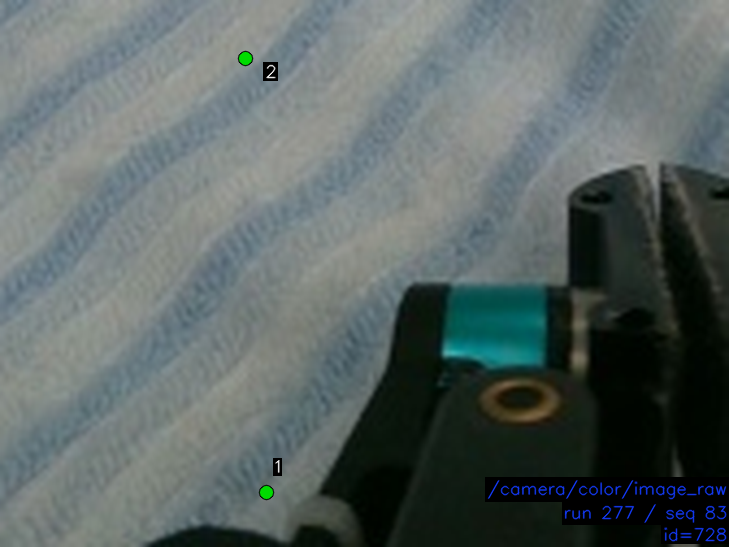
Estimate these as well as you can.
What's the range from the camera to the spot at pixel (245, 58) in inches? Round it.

Around 5 inches.

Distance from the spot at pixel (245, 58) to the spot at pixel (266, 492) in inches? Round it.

Around 2 inches.

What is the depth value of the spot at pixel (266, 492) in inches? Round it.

Around 4 inches.

